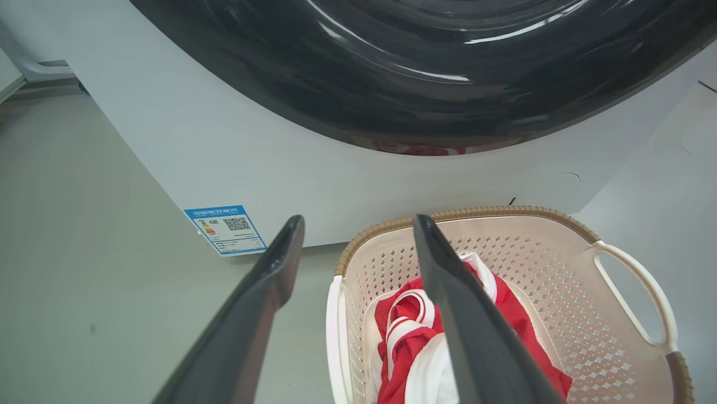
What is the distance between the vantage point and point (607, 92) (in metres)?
0.24

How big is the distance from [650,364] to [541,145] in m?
0.24

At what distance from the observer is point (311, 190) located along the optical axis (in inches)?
13.21

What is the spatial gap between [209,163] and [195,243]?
24.4 centimetres

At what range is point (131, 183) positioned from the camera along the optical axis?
54.4cm

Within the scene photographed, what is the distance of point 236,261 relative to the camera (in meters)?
0.45

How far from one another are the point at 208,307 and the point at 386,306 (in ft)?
0.88

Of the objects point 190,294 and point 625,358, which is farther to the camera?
point 190,294

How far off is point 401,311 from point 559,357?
8.14 inches

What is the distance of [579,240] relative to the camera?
301 mm

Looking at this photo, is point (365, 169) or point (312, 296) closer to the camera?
point (365, 169)

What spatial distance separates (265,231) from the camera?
0.39 meters

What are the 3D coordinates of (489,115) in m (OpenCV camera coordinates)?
(0.118, -0.090, 0.246)

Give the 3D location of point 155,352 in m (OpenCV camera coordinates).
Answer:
(-0.280, 0.189, 0.358)

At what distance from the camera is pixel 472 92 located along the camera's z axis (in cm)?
23.3

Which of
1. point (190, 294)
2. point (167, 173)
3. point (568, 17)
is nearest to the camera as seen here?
point (568, 17)

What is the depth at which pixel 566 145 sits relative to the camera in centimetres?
31.8

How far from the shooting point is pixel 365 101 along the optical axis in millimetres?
224

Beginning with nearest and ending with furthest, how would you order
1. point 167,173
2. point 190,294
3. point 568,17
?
1. point 568,17
2. point 167,173
3. point 190,294

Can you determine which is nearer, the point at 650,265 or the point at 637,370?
the point at 637,370

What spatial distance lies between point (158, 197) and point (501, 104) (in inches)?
23.63

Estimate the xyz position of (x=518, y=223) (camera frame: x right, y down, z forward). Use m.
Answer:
(0.189, 0.010, 0.320)

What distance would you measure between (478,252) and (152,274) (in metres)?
0.50
